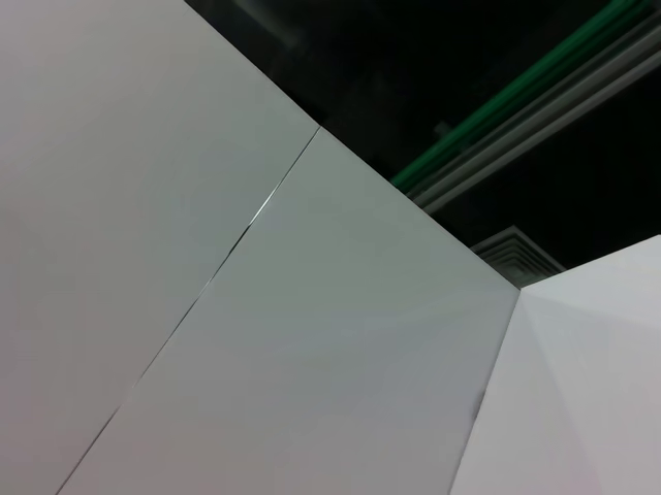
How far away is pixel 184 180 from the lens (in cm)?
69.7

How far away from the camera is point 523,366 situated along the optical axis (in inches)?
31.56

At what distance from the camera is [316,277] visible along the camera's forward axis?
2.450ft

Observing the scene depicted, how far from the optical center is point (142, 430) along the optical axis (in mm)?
582

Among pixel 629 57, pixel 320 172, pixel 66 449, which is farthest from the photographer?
pixel 629 57

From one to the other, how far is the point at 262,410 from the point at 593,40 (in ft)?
5.08

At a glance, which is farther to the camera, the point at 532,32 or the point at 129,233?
the point at 532,32

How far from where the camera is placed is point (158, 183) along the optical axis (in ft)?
2.23

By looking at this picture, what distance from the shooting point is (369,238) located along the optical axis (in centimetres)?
81.1

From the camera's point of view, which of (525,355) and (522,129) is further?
(522,129)

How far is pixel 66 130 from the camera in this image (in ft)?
2.12

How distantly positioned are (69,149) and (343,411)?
403mm

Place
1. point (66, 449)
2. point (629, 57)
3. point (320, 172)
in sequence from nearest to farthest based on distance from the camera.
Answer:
point (66, 449) < point (320, 172) < point (629, 57)

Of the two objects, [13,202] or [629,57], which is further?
[629,57]

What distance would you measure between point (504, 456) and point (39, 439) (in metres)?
0.48

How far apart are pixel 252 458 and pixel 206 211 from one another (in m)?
0.27

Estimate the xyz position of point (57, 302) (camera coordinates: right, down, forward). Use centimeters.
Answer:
(-25.8, 4.9, 58.0)

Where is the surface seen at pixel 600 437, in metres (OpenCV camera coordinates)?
(0.257, 0.185, 0.617)

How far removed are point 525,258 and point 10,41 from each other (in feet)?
7.54

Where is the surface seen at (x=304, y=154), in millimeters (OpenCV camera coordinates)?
(-43, -122, 801)

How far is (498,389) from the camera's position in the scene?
2.660 feet

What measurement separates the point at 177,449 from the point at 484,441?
0.37 meters

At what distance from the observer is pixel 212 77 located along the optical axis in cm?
76.4
